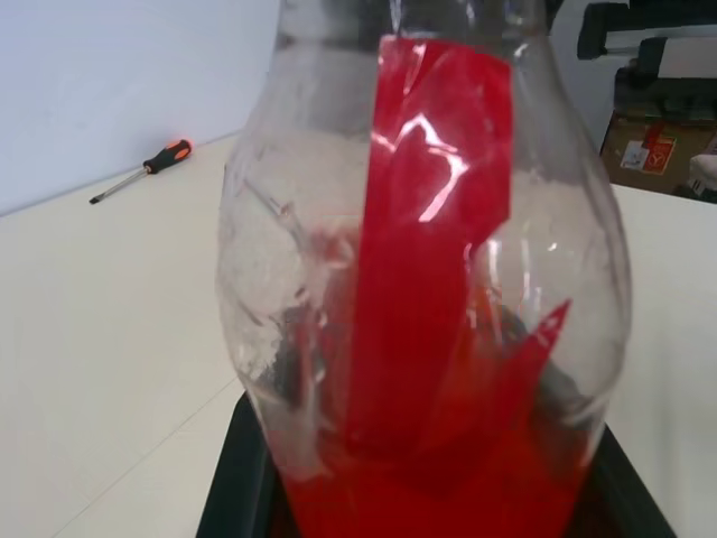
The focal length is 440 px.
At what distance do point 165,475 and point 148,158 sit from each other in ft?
1.772

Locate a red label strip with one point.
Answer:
(431, 223)

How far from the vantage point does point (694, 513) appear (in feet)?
0.732

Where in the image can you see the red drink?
(447, 493)

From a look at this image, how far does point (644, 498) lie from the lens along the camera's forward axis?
61 mm

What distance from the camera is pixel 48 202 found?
0.554 metres

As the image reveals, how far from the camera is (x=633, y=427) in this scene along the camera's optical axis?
264 mm

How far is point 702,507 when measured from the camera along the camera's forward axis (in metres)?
0.226

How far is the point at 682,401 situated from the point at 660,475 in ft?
0.207

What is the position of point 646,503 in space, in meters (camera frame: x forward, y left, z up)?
(0.062, -0.041, -0.033)

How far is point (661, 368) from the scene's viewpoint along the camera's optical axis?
0.989 feet

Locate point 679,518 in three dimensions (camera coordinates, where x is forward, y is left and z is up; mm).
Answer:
(222, -165, -127)

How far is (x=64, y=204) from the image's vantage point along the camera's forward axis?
0.548 metres

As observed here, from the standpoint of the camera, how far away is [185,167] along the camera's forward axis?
2.082 ft
